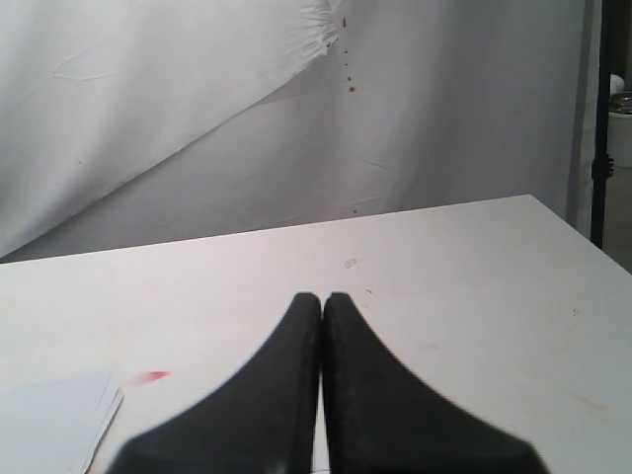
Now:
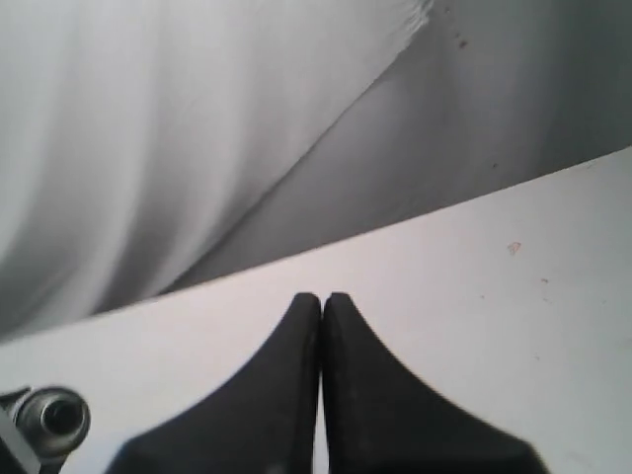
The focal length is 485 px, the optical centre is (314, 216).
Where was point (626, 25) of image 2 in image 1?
[482, 113]
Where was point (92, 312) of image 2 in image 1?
out of view
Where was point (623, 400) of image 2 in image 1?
hidden
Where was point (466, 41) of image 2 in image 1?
[355, 88]
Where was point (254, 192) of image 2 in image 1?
[110, 179]
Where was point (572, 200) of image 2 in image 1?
[410, 234]
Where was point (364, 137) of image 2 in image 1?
[241, 151]
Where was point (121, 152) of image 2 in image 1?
out of view
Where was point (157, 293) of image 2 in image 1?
out of view
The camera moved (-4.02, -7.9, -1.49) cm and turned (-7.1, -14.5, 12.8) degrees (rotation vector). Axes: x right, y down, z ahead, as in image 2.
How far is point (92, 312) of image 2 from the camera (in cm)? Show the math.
Match in image 1: out of view, so can't triangulate
Depth ≈ 121.8 cm
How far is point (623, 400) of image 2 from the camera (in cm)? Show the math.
Match in image 1: hidden, so can't triangulate
Depth ≈ 37.6 cm
